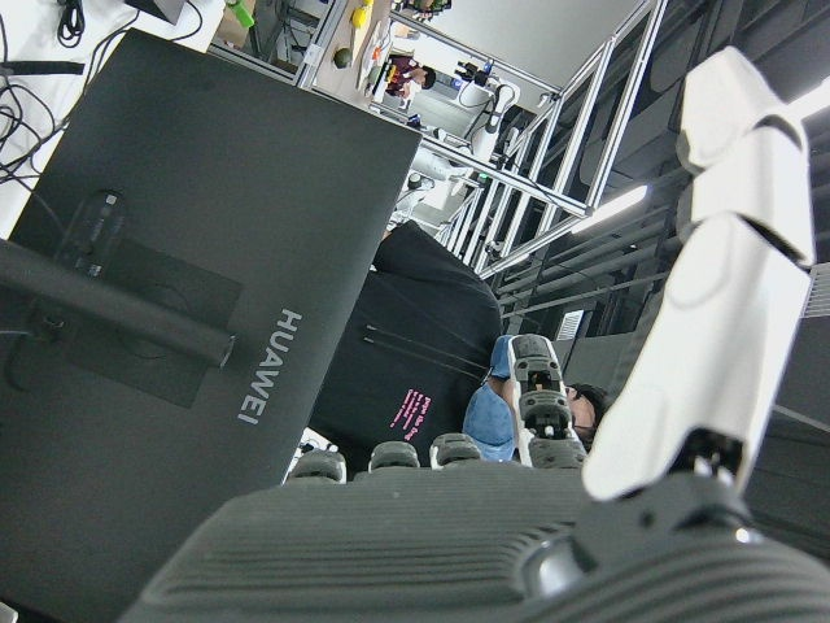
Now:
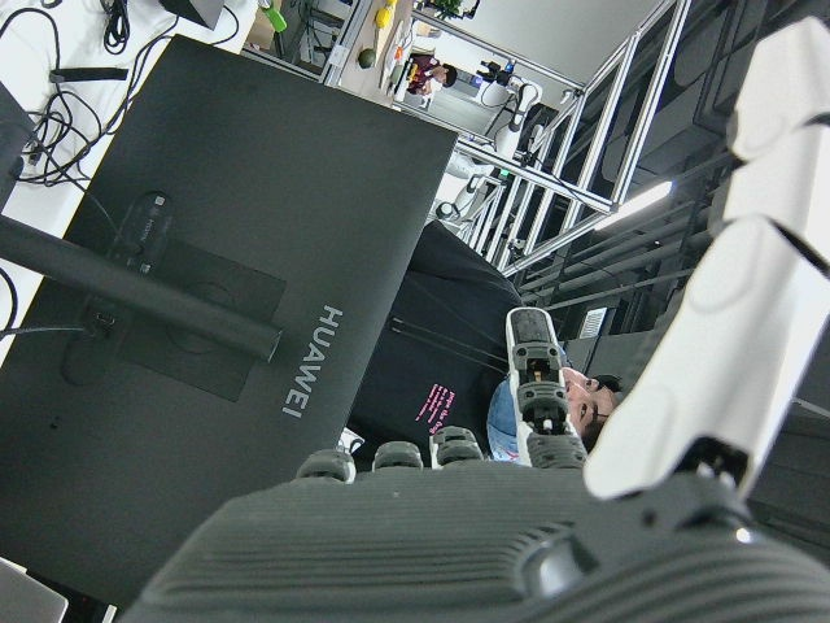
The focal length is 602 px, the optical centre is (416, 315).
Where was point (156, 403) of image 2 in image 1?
[105, 409]
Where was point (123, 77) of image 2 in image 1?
[80, 71]
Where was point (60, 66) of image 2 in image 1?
[8, 59]
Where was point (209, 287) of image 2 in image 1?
[162, 289]
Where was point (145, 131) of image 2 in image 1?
[97, 127]
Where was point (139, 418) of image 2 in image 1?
[87, 426]
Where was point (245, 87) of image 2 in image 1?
[202, 83]
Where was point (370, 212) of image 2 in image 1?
[330, 212]
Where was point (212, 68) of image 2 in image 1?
[167, 63]
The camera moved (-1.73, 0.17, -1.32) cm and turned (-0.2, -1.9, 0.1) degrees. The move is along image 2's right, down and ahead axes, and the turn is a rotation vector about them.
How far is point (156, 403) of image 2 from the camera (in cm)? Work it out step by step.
In image 1: (105, 409)
Lens distortion: small
Corrected for the turn = (105, 409) rotated by (0.2, 1.9, -0.1) degrees = (130, 406)
Disparity in x = 130 - 156 = -26 px
Pixels from centre = 130 - 416 = -286 px
Depth = (focal length * move right - pixels from centre * move ahead) / disparity = (602 * (-1.73) - (-286) * (-1.32)) / (-26) = (-1041.46 - 377.52) / (-26) = -1418.98 / (-26) = 54.6 cm
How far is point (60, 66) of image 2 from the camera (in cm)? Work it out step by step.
In image 1: (8, 59)
Lens distortion: small
Corrected for the turn = (8, 59) rotated by (0.2, 1.9, -0.1) degrees = (36, 63)
Disparity in x = 36 - 60 = -24 px
Pixels from centre = 36 - 416 = -380 px
Depth = (focal length * move right - pixels from centre * move ahead) / disparity = (602 * (-1.73) - (-380) * (-1.32)) / (-24) = (-1041.46 - 501.6) / (-24) = -1543.06 / (-24) = 64.3 cm
